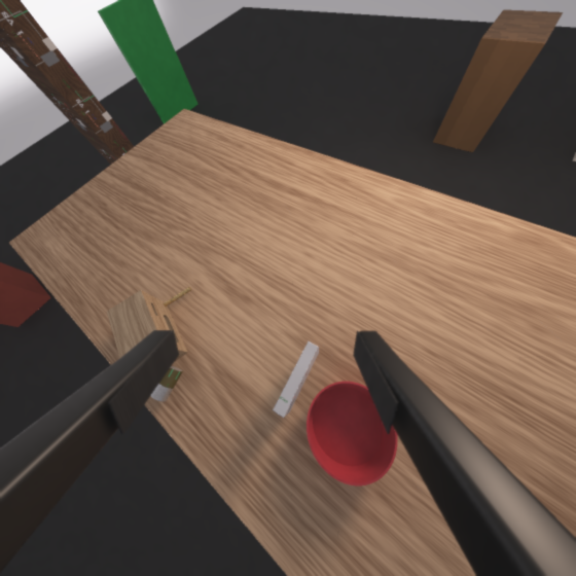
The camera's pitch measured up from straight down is 25 deg.
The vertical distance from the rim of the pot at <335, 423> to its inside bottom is 0.040m.
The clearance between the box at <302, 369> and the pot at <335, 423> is 0.023m.
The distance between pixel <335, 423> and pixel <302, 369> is 0.104m.
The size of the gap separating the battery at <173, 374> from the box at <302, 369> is 0.179m.
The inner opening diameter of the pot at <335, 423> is 0.109m.
